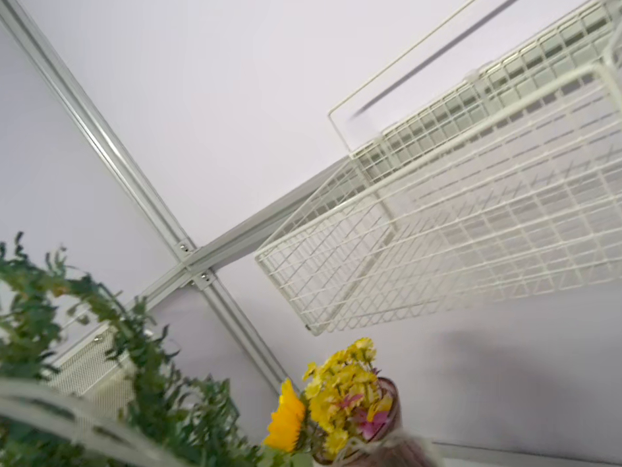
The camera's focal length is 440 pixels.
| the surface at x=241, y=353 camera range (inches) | 33.5 |
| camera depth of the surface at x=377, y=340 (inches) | 24.2 |
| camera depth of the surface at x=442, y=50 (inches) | 13.9 |
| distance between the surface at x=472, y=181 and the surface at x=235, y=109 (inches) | 11.8 |
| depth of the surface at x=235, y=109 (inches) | 21.7 |
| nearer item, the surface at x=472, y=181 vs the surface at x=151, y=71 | surface at x=472, y=181 |
